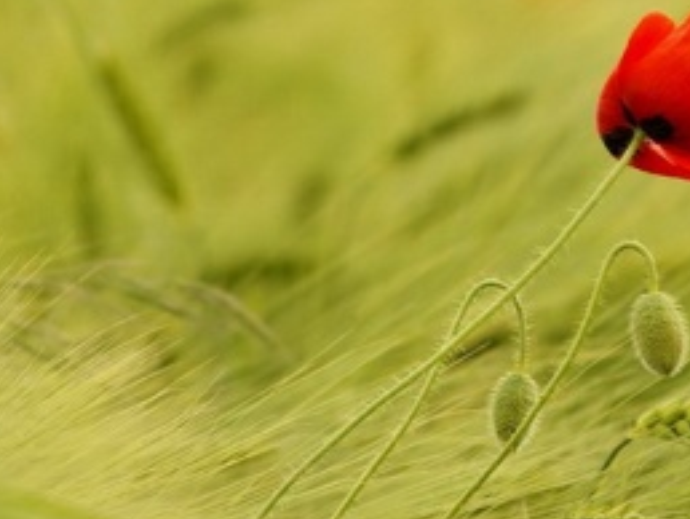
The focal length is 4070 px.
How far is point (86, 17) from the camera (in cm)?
131.2
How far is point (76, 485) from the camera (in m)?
0.96
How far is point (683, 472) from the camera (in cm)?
102.9
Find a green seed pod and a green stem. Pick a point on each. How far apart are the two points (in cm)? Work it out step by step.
Green seed pod: pixel (659, 333), depth ≈ 96.3 cm
Green stem: pixel (426, 362), depth ≈ 93.9 cm
Difference across the image ≈ 5.4 cm
Depth difference = 96.3 - 93.9 = 2.4 cm
Straight-line distance = √(difference across the image² + depth difference²) = √(5.4² + 2.4²) = 5.9 cm
